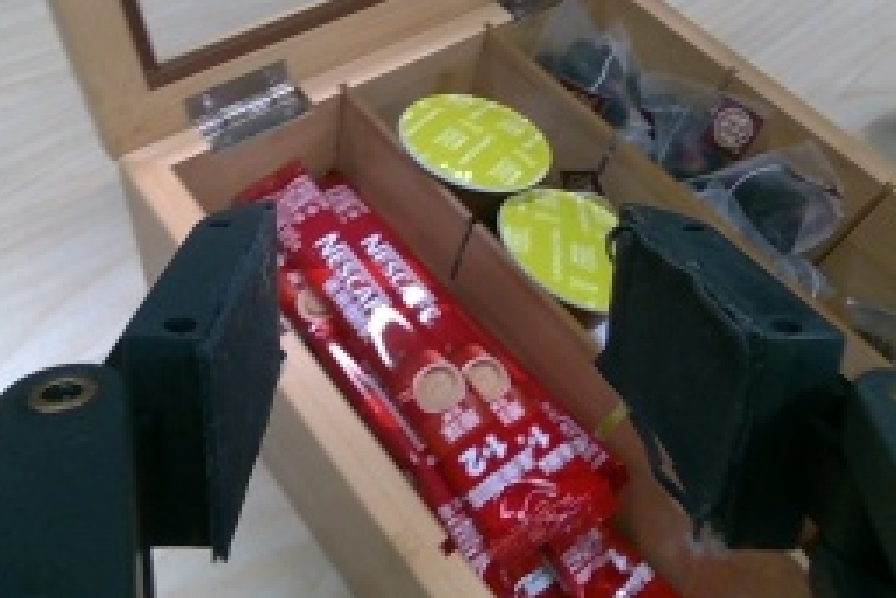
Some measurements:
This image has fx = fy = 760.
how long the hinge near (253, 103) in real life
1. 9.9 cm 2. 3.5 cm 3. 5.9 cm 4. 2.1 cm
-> 2
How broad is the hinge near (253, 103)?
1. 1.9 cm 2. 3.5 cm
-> 1
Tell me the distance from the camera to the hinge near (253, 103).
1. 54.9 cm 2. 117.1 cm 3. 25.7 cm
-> 3
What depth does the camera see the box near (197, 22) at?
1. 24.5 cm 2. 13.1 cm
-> 1
